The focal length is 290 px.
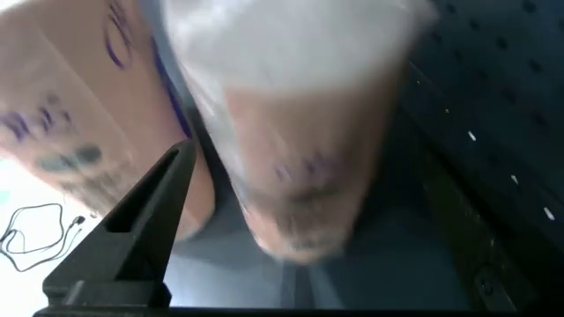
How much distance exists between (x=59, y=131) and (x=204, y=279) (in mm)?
134

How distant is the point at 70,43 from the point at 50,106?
0.088ft

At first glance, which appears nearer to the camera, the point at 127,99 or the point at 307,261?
the point at 127,99

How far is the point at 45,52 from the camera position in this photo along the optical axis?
10.1 cm

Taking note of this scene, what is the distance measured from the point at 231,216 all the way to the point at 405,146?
16.0 cm

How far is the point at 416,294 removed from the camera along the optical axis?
0.630 feet

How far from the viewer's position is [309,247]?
0.612ft

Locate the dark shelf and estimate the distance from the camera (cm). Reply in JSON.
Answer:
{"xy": [370, 282], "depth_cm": 19.7}

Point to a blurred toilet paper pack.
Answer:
(291, 132)

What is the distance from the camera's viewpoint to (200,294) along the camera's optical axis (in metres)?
0.201

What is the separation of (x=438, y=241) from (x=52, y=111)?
239 millimetres

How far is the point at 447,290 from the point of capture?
0.193 meters

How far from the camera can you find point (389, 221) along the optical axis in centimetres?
21.9

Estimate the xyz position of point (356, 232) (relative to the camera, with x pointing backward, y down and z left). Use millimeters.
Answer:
(-216, 53, -58)

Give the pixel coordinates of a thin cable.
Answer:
(36, 231)

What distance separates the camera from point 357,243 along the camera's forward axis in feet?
0.696

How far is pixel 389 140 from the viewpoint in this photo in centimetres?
25.9

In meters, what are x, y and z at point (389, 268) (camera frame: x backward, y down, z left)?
(-0.201, 0.075, -0.077)

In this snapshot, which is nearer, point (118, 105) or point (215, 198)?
point (118, 105)

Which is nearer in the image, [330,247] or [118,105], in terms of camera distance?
[118,105]
